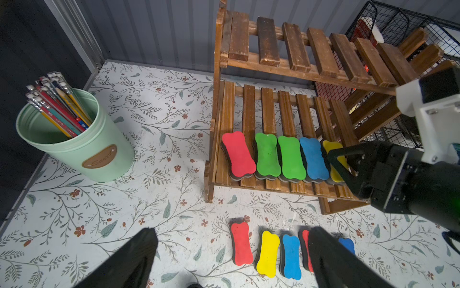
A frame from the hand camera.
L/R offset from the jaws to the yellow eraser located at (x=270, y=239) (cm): right 8.5
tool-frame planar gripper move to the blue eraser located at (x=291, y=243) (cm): right 12.8, then down 23.7
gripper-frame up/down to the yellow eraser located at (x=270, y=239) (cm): down 22.8
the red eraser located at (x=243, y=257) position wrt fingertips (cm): right 2.6, then down 23.6, then forward 12.3
